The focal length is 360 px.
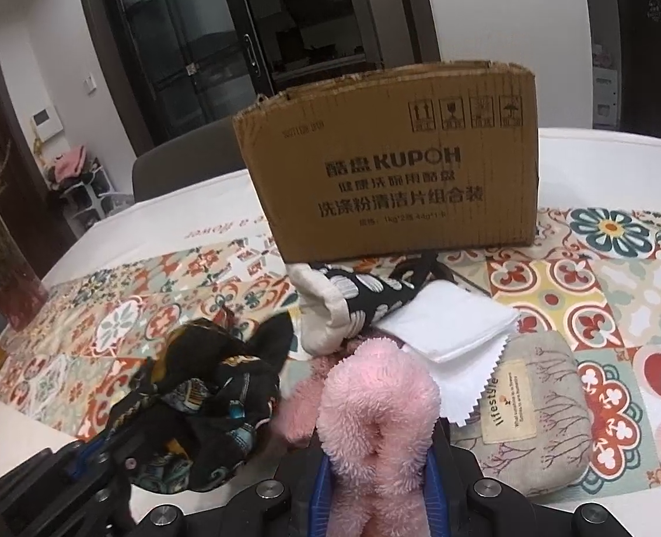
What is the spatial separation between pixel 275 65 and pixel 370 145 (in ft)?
12.453

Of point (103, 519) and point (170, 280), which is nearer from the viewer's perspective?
point (103, 519)

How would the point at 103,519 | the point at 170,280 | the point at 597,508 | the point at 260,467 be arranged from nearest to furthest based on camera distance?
the point at 597,508 < the point at 103,519 < the point at 260,467 < the point at 170,280

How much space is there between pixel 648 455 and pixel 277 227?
1.072 ft

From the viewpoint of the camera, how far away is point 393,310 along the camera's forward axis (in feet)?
0.725

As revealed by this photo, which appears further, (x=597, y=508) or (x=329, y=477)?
(x=329, y=477)

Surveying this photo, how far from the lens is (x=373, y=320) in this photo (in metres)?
0.199

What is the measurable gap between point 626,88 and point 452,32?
8.316 feet

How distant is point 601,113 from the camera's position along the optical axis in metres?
2.447

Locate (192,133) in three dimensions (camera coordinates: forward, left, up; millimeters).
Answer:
(762, 328, 325)

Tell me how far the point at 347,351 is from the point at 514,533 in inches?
5.74

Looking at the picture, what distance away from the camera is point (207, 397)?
0.509 ft

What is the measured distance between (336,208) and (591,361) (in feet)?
0.739

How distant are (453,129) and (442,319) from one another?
0.139 metres

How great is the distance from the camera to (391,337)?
0.633 feet

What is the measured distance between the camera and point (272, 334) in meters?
0.210

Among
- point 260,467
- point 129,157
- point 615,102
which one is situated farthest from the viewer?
point 615,102

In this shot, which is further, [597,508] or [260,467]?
[260,467]

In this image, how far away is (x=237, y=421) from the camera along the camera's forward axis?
154 mm

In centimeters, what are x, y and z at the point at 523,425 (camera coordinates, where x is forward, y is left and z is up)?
(14.7, -9.5, -7.6)

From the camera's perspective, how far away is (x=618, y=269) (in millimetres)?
230

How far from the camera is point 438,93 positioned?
0.223 m

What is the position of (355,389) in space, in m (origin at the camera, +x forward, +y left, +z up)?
(0.090, -0.006, -0.031)
